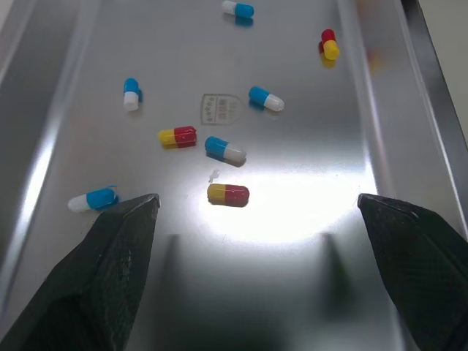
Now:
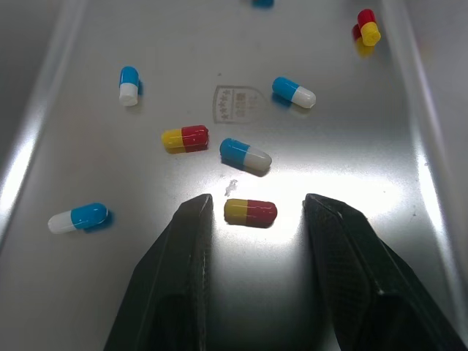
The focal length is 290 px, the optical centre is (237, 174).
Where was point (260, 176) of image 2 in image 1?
[238, 166]
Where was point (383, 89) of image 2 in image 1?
[341, 98]
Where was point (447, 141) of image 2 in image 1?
[389, 141]
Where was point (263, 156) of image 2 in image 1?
[239, 151]
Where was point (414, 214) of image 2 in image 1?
hidden
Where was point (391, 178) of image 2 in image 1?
[343, 170]
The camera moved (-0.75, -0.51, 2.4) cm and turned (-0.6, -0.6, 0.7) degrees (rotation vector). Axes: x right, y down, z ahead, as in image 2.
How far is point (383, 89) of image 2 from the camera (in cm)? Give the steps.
In image 1: (341, 98)
Lens distortion: small
Without the rotation = (341, 98) rotated by (0.6, 0.6, -0.7) degrees = (344, 93)
Parallax in x = 344 − 383 = -39 px
Pixels from centre = 344 − 237 = 107 px
Depth = (focal length × move right − pixels from centre × move ahead) ÷ parallax = (290 × (-0.75) − 107 × 2.4) ÷ (-39) = (-217.5 − 256.8) ÷ (-39) = -474.3 ÷ (-39) = 12.2 cm
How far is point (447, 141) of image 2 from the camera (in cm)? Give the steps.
In image 1: (389, 141)
Lens distortion: small
Without the rotation = (389, 141) rotated by (0.6, 0.6, -0.7) degrees = (393, 136)
Parallax in x = 393 − 447 = -54 px
Pixels from centre = 393 − 237 = 156 px
Depth = (focal length × move right − pixels from centre × move ahead) ÷ parallax = (290 × (-0.75) − 156 × 2.4) ÷ (-54) = (-217.5 − 374.4) ÷ (-54) = -591.9 ÷ (-54) = 11.0 cm
